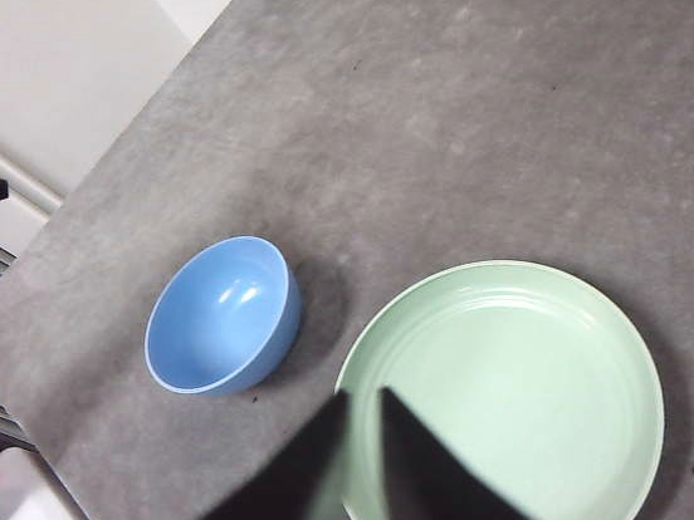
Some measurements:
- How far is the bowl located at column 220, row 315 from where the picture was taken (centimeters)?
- 50.0cm.
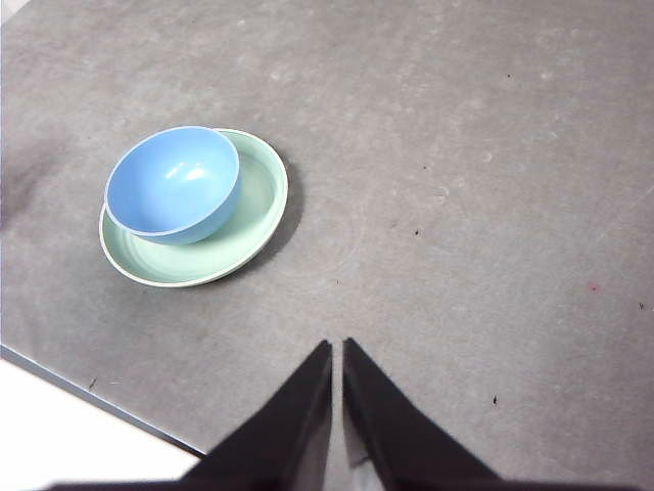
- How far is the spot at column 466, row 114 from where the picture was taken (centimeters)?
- 52.0cm.
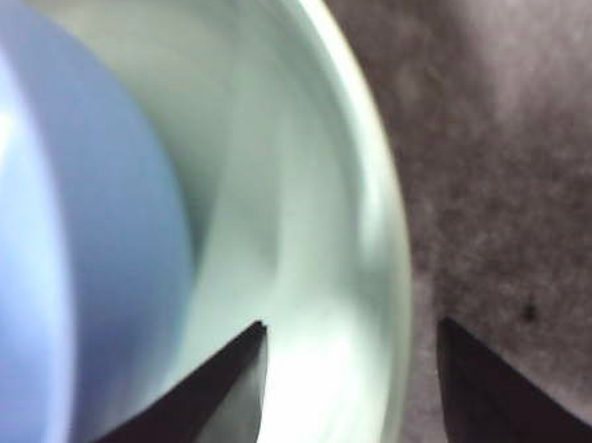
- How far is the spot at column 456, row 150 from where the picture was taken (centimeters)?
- 12.0cm.
